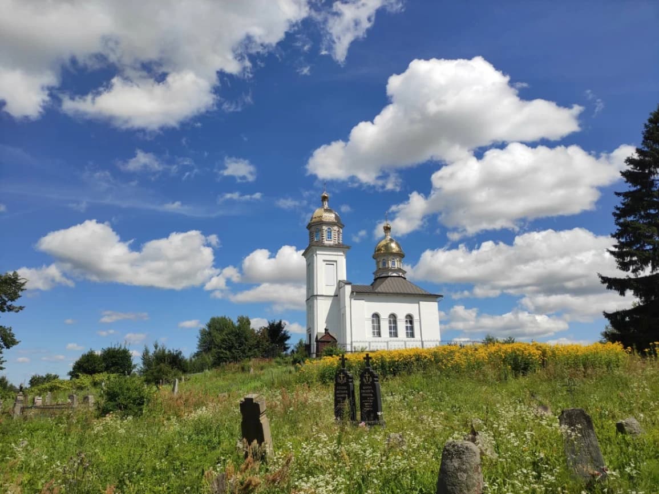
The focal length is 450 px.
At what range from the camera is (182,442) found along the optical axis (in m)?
8.16

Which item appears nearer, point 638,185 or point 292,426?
point 292,426

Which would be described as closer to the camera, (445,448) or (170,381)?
(445,448)

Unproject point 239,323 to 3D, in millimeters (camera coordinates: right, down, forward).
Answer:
(-8011, 6812, 39938)

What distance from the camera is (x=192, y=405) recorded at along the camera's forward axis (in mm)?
12922

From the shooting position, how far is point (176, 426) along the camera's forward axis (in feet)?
32.4

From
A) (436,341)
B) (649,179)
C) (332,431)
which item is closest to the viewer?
(332,431)

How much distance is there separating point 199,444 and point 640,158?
84.9 feet

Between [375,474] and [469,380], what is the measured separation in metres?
9.08

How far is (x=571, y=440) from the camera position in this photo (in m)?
5.33

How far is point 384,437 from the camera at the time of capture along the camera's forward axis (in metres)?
7.55

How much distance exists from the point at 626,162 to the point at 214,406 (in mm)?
24339

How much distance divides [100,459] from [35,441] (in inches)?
131

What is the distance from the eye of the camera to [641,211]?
2327 centimetres

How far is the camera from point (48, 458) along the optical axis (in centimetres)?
748

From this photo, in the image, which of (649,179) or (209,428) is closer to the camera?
(209,428)

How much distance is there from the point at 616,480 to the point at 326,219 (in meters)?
37.4

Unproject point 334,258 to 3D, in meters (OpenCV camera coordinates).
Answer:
(0.41, 1.01, 40.47)

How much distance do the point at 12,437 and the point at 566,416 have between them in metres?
10.6

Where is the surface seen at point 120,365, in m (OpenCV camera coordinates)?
(-16.02, 9.12, 34.25)

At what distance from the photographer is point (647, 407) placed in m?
8.70

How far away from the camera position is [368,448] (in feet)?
20.4

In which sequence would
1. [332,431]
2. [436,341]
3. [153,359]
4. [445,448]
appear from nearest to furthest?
[445,448] → [332,431] → [153,359] → [436,341]
